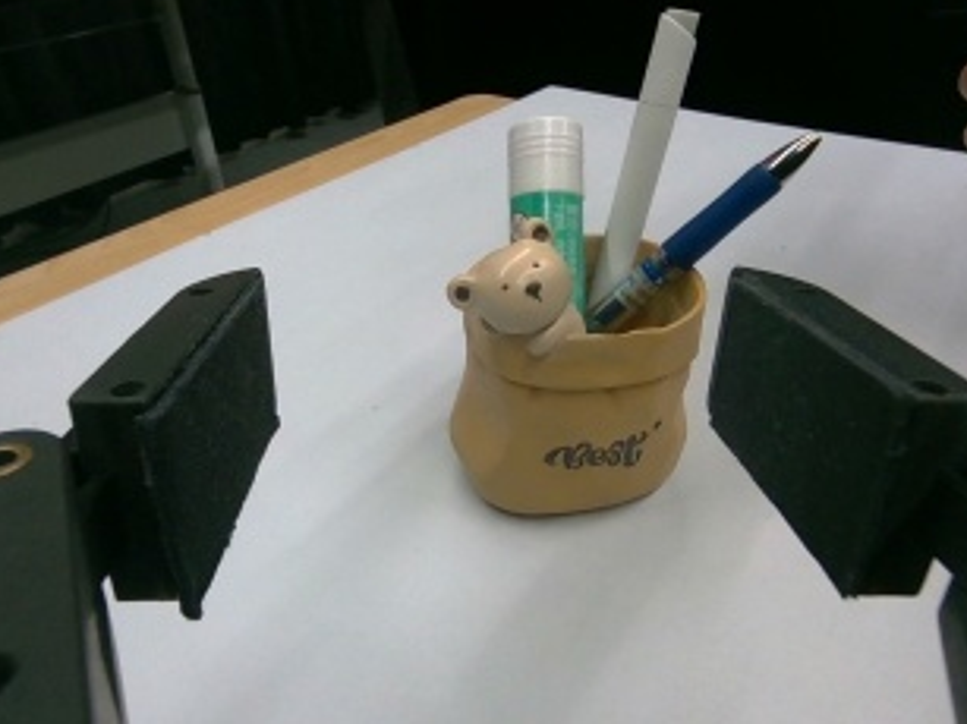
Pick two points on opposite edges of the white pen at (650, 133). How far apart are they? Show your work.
True size: about 9.1 cm
Edge pixels: (610, 292), (682, 12)
Apparent size = sqrt((682 - 610)^2 + (292 - 12)^2) = 289 px
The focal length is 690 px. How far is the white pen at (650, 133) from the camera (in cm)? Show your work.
Distance from the camera = focal length * true size / apparent size = 690 * 9.1 / 289 = 21.7 cm
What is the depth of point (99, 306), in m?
0.386
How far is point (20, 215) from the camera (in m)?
1.926
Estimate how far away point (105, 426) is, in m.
0.070
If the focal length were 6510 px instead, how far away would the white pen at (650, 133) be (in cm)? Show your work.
Distance from the camera = focal length * true size / apparent size = 6510 * 9.1 / 289 = 205.0 cm
